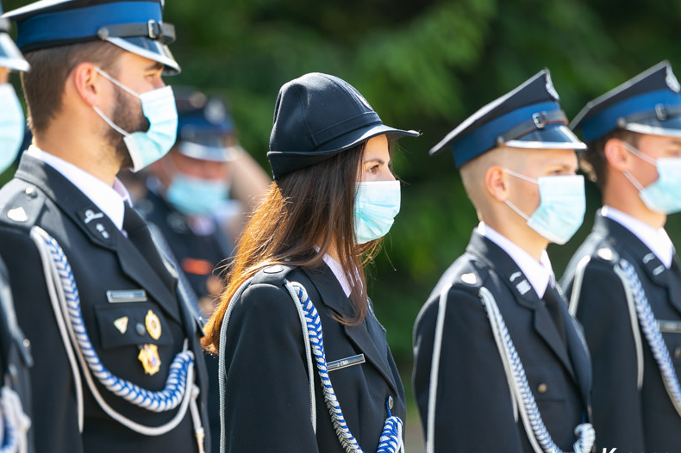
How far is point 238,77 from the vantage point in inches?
701

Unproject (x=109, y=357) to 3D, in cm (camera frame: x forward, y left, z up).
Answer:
(575, 65, -37)

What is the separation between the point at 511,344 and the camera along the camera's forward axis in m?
7.25

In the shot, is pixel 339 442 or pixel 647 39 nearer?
pixel 339 442

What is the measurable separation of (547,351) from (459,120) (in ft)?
40.5

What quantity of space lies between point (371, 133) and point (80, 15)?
98 centimetres

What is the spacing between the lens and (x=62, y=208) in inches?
234

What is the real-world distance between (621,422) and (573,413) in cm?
72

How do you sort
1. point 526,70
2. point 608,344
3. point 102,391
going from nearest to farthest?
point 102,391, point 608,344, point 526,70

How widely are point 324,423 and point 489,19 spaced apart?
44.7 feet

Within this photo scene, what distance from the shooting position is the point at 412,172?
2043 centimetres

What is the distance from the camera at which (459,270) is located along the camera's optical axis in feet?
25.1

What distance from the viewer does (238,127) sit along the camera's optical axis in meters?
17.3

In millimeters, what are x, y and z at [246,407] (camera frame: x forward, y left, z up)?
(5615, 260, -500)

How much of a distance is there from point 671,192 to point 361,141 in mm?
3764

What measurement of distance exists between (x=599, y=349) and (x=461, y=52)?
31.7 ft

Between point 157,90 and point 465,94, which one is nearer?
point 157,90

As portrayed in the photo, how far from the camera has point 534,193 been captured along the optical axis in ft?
26.2

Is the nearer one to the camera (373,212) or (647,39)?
(373,212)

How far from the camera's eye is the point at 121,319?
5.81m

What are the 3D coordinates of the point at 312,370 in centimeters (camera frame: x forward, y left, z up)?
(575, 8, -41)

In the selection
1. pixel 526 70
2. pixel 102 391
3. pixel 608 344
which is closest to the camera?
pixel 102 391

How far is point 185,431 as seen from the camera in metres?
6.12
